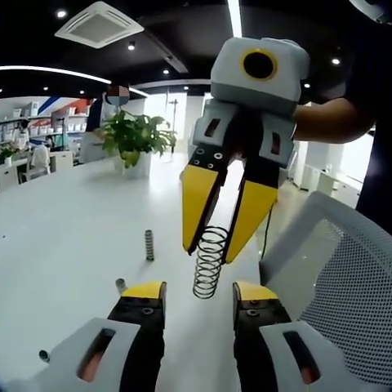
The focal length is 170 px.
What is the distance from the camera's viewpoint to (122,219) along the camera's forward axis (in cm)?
40.7

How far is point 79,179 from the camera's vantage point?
741 mm

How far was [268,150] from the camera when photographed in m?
0.109

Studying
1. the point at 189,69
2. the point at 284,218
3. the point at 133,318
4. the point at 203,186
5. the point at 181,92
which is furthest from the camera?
the point at 181,92

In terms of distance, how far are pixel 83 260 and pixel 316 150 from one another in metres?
5.131

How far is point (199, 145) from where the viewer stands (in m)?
0.116

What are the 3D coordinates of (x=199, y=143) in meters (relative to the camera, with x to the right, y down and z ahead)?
(0.002, -0.036, 0.117)

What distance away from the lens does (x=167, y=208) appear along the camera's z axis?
19.55 inches

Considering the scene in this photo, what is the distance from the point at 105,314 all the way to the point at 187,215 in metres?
0.193

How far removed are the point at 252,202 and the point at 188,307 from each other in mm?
183

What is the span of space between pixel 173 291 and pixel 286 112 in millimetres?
256

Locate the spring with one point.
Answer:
(208,263)

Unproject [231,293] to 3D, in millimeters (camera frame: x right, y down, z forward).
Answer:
(51, 143, 220)

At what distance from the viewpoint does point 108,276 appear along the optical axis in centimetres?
22.6

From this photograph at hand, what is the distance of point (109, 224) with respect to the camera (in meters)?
0.378

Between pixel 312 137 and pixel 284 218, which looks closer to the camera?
pixel 312 137

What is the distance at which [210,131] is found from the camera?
121mm

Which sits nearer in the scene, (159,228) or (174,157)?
(159,228)
